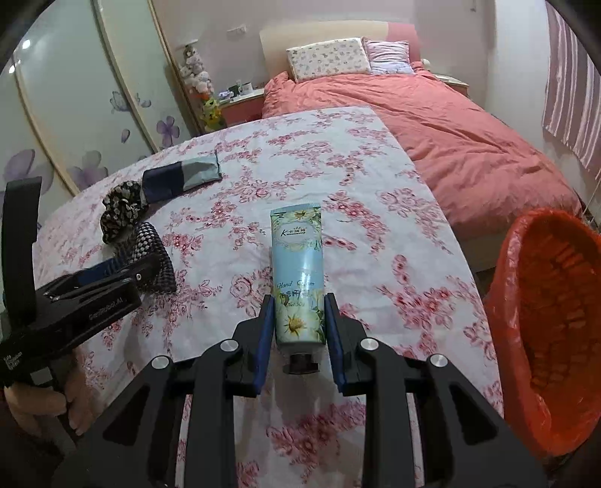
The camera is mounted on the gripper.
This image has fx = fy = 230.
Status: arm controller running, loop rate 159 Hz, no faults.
Between the point at (375, 210) and the bed at (431, 124), what's the distance? [centimetres] Answer: 97.8 cm
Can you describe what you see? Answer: I see a bedroom with a floral-covered table holding a tube of hand cream and some bundled fabric, with a bed with a coral cover behind it and an orange-lined basket on the right.
Can you tell how far the hand cream tube at (299, 263) is from the camera? [centimetres] Answer: 12.2 cm
Estimate the camera's range to pixel (455, 231). [centimetres] Answer: 49.8 cm
I'd like the distance from the camera to the point at (375, 210). [centimetres] Answer: 18.5 cm
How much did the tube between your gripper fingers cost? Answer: I can't tell its price from the picture.
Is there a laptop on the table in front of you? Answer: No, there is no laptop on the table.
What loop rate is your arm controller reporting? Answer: 159 Hz.
